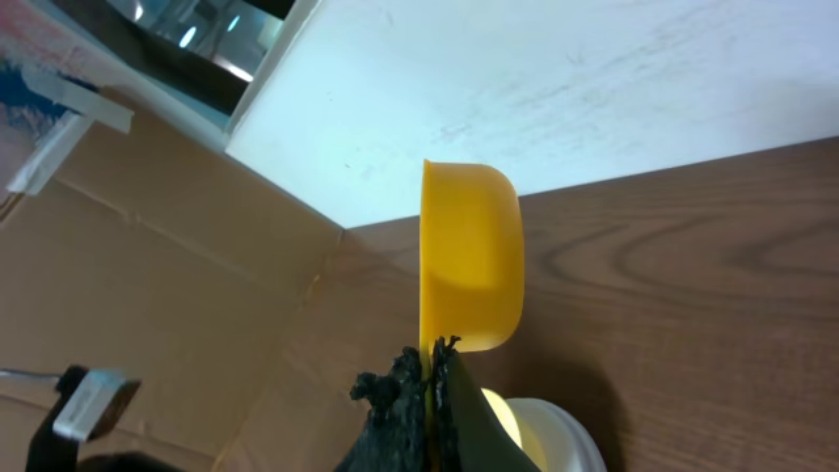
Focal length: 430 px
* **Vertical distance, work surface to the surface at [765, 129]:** 2.3 cm.
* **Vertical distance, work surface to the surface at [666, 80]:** 10.5 cm.
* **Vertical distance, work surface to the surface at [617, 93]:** 11.1 cm.
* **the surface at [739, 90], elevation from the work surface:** 7.2 cm.
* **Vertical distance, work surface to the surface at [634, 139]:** 5.2 cm.
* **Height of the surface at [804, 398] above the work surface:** 0.0 cm.
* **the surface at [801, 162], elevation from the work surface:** 0.0 cm.
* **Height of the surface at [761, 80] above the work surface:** 7.5 cm.
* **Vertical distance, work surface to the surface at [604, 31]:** 17.2 cm.
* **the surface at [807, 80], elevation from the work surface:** 6.2 cm.
